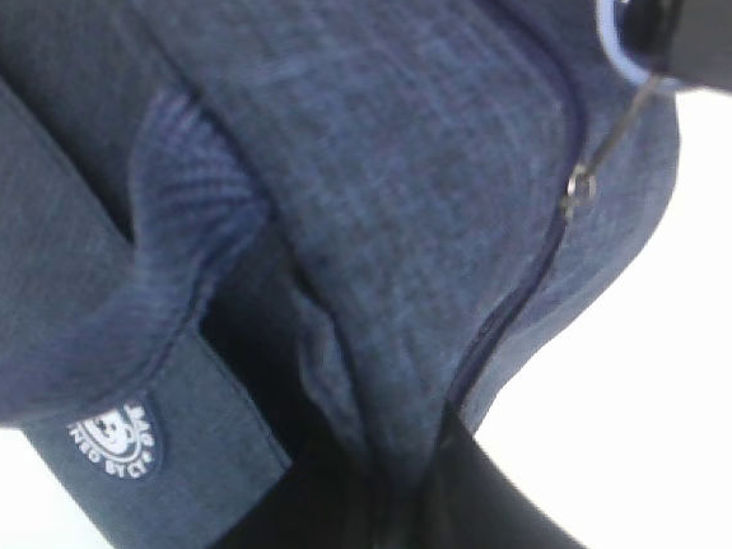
<question>Of pixel [708, 484] and pixel [77, 536], which lies nearer to the camera?</question>
<answer>pixel [77, 536]</answer>
<question>distance camera pixel [329, 440]</question>
<answer>~95 millimeters</answer>
<question>Pixel [289, 535] or pixel [690, 530], which one's closer?</question>
<answer>pixel [289, 535]</answer>
<question>What depth would a depth sensor at the camera report for pixel [483, 491]?</question>
<answer>~80 millimeters</answer>
<question>How far do you reckon pixel [329, 440] is from pixel [289, 535]?</question>
<answer>~24 millimeters</answer>
<question>What's the camera's distance to pixel [438, 485]?</question>
<answer>~81 millimeters</answer>
<question>What's the spatial distance between pixel [77, 536] and pixel [690, 530]?</question>
<answer>~282 millimeters</answer>
